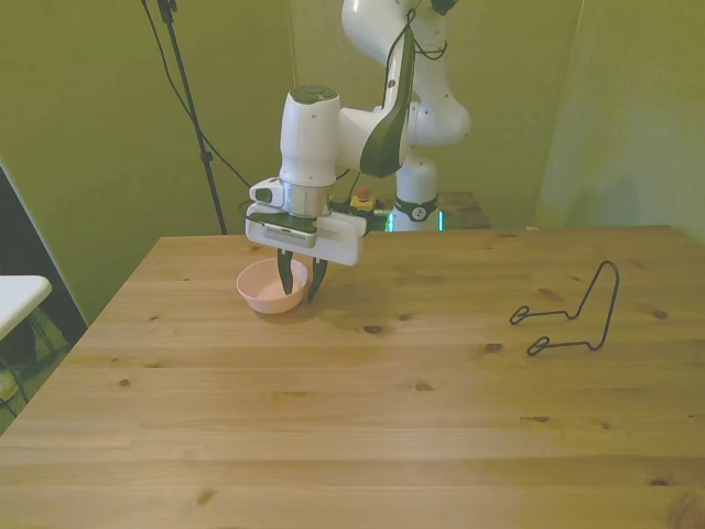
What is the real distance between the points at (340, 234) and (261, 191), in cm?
13.9
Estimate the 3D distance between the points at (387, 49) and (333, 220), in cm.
29.4
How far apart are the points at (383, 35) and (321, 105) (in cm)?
20.4
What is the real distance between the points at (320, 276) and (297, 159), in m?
0.204
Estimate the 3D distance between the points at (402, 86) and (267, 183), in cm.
26.2
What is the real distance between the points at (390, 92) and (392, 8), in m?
0.143
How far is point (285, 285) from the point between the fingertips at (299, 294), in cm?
3.0
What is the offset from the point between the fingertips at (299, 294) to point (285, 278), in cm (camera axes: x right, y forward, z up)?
-2.0, -2.0, 3.0
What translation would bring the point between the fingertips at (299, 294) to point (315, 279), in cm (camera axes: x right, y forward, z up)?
3.3, -3.9, 2.9
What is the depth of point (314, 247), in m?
0.706
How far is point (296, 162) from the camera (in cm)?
62.7
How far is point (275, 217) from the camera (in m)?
0.708
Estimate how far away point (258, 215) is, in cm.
71.3
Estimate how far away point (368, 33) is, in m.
0.714
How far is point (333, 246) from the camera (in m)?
0.694
